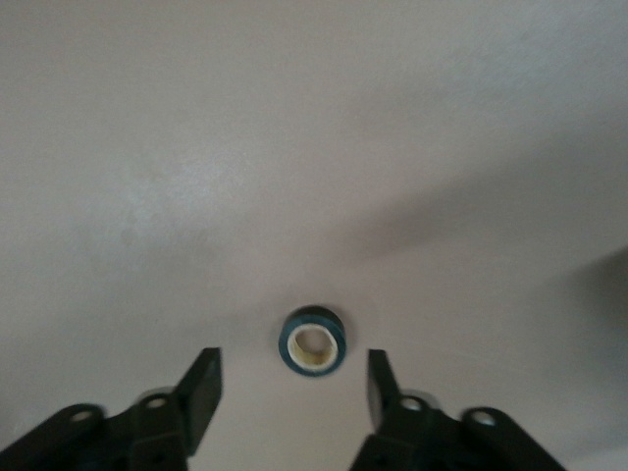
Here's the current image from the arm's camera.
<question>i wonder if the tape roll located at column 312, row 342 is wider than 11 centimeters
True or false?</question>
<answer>false</answer>
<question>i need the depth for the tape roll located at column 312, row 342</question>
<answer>0.305 meters</answer>
